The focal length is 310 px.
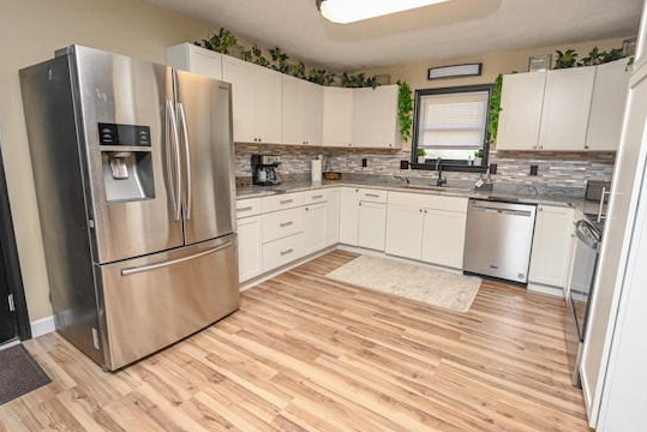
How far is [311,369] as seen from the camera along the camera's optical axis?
1.99m

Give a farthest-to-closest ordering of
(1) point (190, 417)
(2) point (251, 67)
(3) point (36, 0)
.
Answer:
(2) point (251, 67) > (3) point (36, 0) > (1) point (190, 417)

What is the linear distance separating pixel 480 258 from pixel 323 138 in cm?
249

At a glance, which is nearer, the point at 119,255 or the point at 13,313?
the point at 119,255

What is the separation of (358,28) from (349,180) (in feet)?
7.00

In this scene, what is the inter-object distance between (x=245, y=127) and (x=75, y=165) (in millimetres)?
1630

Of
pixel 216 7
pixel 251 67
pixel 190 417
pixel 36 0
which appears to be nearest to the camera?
pixel 190 417

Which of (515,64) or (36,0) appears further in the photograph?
(515,64)

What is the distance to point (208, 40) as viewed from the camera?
303 centimetres

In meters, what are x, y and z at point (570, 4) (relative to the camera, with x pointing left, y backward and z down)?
(-1.91, -2.23, -1.63)

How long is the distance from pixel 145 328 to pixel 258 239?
122 centimetres

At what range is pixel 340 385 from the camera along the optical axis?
6.06 feet

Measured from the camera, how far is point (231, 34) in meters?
3.16

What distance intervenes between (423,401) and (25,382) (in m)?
2.24

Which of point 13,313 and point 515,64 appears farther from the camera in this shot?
point 515,64

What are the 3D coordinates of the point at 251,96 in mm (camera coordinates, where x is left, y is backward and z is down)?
(715, -3181, -1214)

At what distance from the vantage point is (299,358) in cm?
210

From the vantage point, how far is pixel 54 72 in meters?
1.78

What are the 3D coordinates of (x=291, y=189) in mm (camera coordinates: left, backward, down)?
(333, -3377, -296)

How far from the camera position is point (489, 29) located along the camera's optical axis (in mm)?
2769

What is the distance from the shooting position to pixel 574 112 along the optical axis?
2861mm

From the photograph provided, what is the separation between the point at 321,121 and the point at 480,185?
86.5 inches

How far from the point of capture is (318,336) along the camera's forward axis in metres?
2.34
